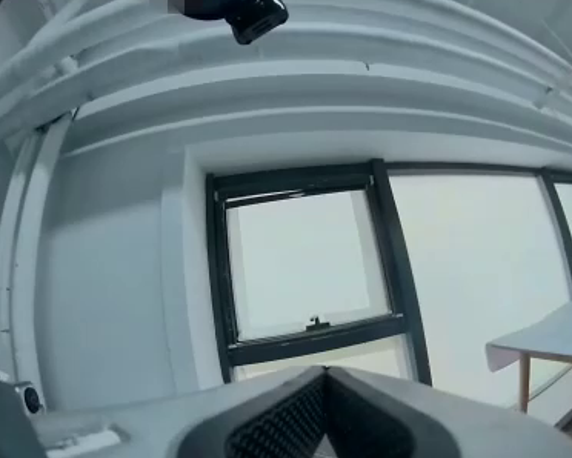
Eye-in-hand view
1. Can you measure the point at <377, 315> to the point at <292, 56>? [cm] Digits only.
121.3
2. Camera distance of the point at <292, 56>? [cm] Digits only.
79.6
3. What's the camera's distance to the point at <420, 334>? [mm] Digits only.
929
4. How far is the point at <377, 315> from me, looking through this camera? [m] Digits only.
1.049
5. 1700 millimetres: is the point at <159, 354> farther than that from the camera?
Nope.
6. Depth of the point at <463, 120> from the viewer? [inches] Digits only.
41.3
